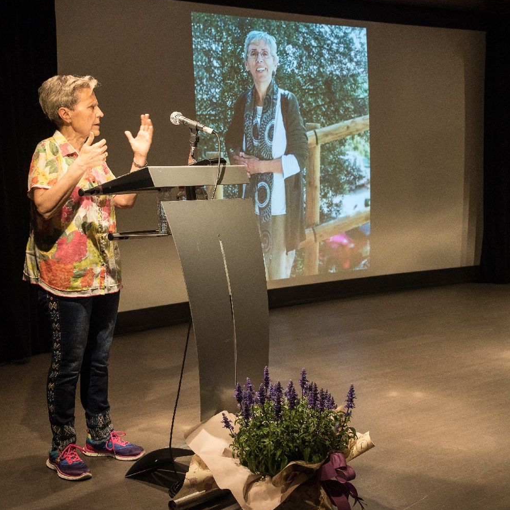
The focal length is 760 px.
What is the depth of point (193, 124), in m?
2.719
